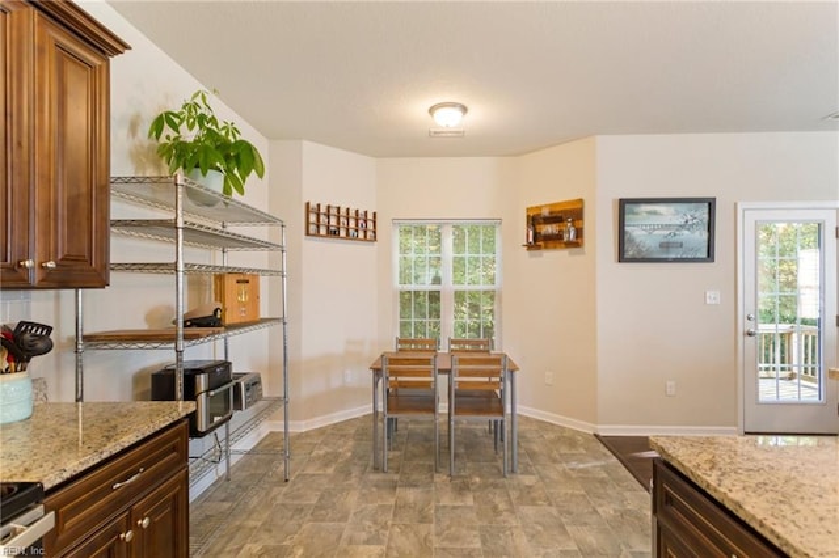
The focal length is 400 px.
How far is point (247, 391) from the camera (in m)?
2.339
